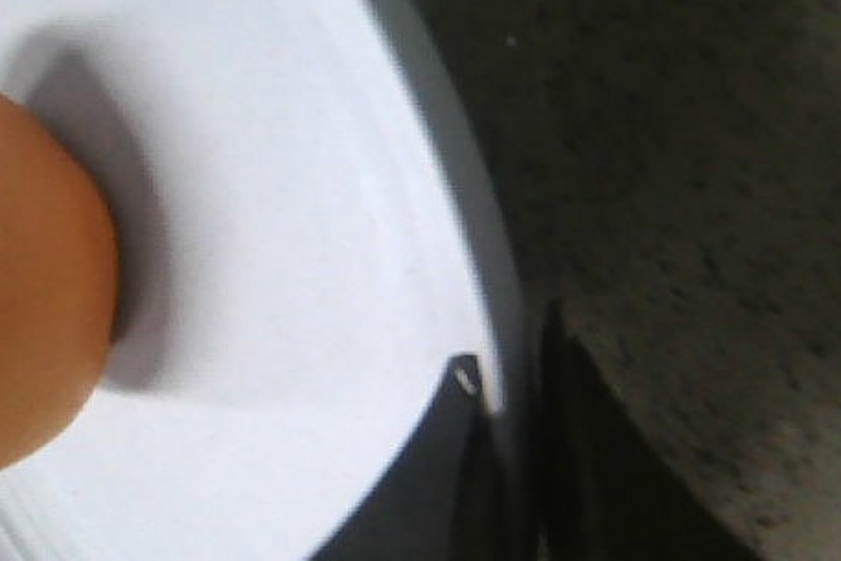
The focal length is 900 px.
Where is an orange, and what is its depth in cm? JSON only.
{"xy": [15, 221], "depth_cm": 14.9}
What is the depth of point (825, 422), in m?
0.169
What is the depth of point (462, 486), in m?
0.081
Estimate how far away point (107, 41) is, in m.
0.161
